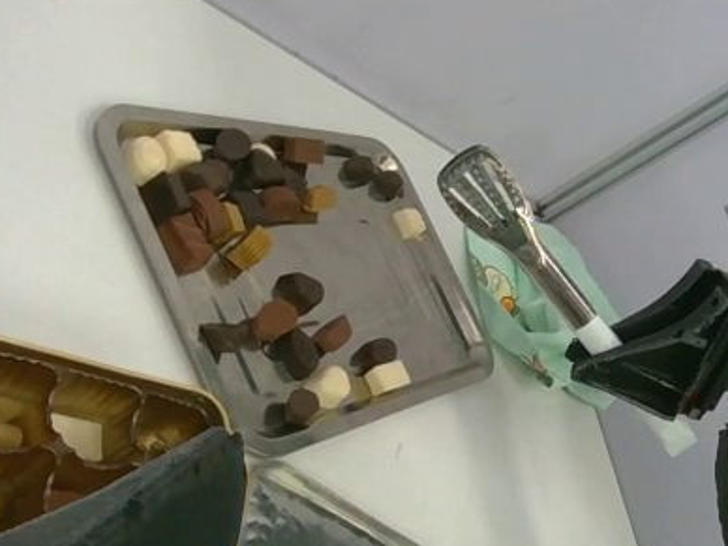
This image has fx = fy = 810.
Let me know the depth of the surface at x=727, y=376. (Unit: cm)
approximately 52.3 centimeters
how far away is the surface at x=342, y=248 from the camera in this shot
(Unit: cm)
approximately 70.0 centimeters
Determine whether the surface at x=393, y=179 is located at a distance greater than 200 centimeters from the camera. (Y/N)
N
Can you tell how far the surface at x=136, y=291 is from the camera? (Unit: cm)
approximately 51.9 centimeters
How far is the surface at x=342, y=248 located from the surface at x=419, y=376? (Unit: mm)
approximately 126 millimeters
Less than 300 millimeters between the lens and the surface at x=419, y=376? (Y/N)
N
